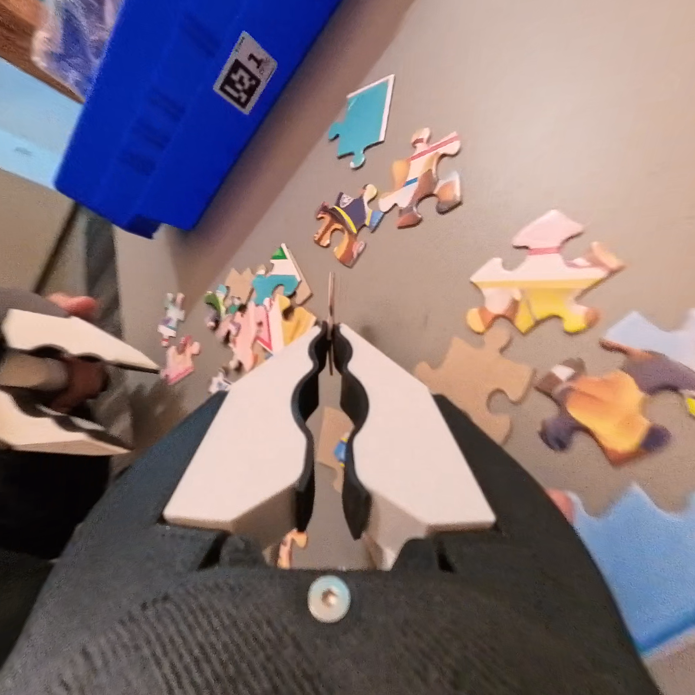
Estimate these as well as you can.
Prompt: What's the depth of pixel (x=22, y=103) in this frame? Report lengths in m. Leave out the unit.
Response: 3.353

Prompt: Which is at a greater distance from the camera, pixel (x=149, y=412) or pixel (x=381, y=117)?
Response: pixel (x=149, y=412)

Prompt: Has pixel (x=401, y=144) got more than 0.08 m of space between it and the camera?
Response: Yes.

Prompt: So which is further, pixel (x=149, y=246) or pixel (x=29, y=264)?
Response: pixel (x=29, y=264)

